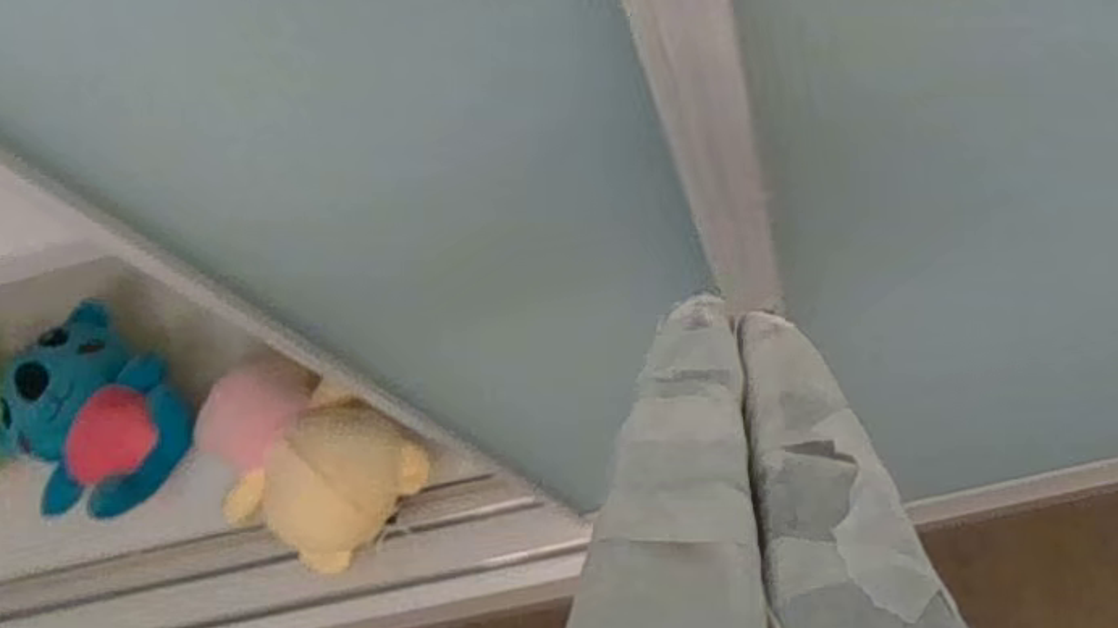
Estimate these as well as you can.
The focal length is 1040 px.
Query: Camera-frame coordinates of the blue plush toy (x right, y down, z forward), in mm?
Result: [-438, 13, 834]
